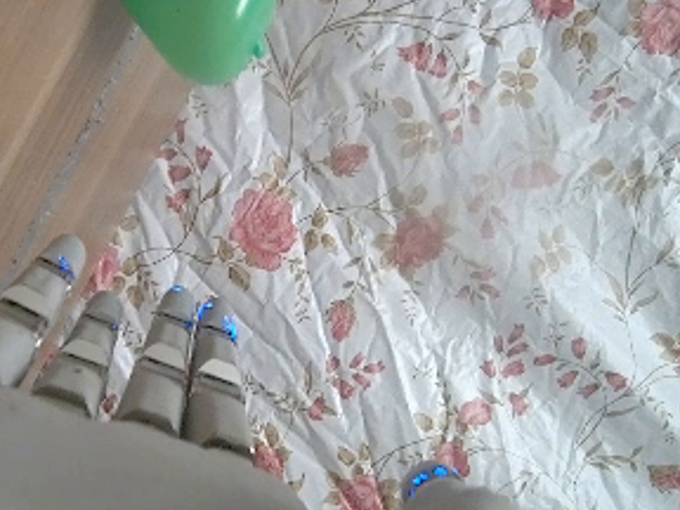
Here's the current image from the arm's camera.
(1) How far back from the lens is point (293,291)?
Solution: About 592 millimeters.
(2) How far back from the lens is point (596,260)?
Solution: About 681 millimeters.
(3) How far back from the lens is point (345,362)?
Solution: About 603 millimeters.
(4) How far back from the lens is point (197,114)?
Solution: About 569 millimeters.
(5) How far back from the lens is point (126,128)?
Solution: About 374 millimeters.
